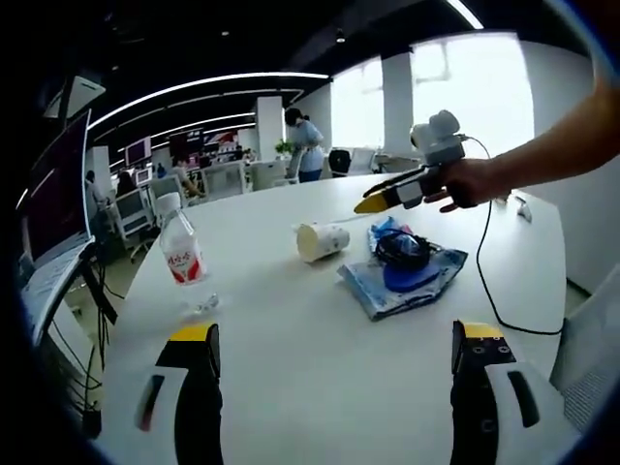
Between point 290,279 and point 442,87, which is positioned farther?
point 442,87

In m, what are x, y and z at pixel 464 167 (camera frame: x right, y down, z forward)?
(0.185, -0.098, 0.225)

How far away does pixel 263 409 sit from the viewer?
139 millimetres

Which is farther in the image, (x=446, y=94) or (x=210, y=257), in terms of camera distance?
(x=446, y=94)

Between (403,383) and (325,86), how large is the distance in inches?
214.95

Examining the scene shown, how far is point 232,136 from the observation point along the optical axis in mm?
5121

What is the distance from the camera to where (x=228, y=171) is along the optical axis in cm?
181.7

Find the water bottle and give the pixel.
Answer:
[180, 258]

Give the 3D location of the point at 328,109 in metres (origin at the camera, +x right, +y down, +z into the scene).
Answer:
(-0.021, -3.076, 4.233)

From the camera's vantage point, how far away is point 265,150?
495.0 centimetres

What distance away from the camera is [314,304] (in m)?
0.279

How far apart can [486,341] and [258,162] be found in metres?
3.359

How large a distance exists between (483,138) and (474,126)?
0.628 ft

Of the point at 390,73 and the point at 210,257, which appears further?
the point at 390,73

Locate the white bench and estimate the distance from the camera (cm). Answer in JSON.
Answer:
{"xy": [320, 329], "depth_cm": 23.8}

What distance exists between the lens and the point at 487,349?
6.2 centimetres

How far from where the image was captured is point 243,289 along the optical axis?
0.309m

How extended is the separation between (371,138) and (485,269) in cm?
368.9

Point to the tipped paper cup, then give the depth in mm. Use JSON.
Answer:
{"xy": [320, 239], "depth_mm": 342}

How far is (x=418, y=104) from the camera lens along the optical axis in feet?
7.559
